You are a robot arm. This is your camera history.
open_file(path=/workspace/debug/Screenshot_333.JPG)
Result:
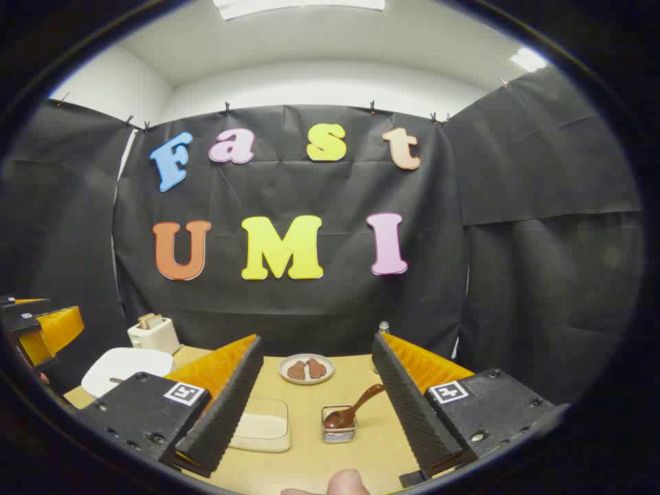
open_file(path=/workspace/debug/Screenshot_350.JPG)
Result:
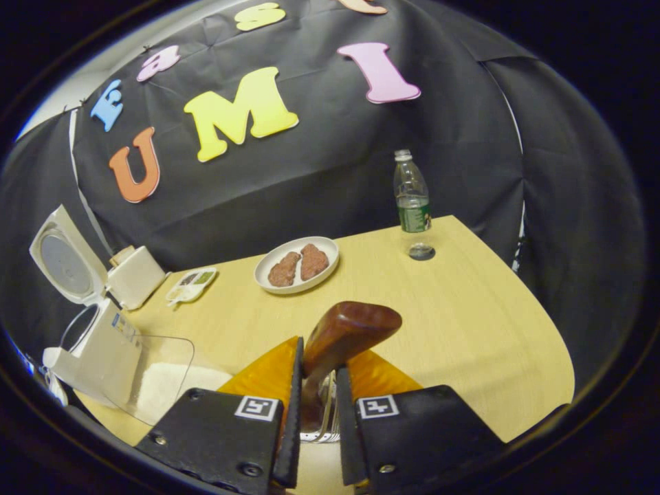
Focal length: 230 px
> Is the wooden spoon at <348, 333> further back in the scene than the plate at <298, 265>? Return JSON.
{"value": false}
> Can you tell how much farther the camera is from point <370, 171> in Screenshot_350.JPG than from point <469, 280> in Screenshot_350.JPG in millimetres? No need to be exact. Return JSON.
{"value_mm": 275}
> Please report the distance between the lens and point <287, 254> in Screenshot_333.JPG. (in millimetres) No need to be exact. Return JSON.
{"value_mm": 930}
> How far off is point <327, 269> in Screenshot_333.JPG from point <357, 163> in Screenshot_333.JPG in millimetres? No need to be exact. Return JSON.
{"value_mm": 608}
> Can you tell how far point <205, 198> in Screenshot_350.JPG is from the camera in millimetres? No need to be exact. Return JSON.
{"value_mm": 626}
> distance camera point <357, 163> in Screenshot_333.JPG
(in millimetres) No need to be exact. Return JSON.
{"value_mm": 1028}
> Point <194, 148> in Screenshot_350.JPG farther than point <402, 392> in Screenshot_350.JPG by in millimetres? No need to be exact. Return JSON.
{"value_mm": 493}
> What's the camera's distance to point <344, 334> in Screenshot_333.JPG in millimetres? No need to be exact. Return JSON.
{"value_mm": 901}
